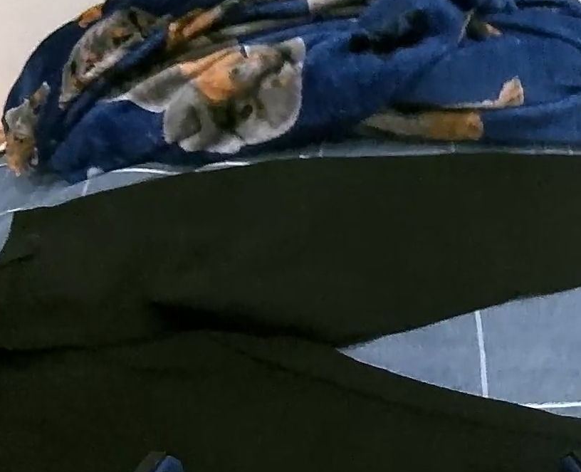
> Based on this photo, what's the distance between the surface at (34, 168) and the surface at (50, 406)? I need it in mm.
357 millimetres
> depth check: the surface at (322, 426) vs the surface at (548, 134), which is farther
The more distant is the surface at (548, 134).
> The surface at (548, 134) to the surface at (476, 117), how far? I need it in mm.
Approximately 80 millimetres.
> Is the surface at (476, 117) in excess of 100 millimetres from the lens? Reply YES or NO.
YES
> Is the surface at (107, 466) farther from the camera than the surface at (16, 278), or is it the other way around?
The surface at (16, 278) is farther.
> How far into the scene is the surface at (34, 168), counting from the camera? I need it in mm.
Around 478 millimetres.
> depth from camera for the surface at (50, 406)
I need it in mm.
229 millimetres from the camera.
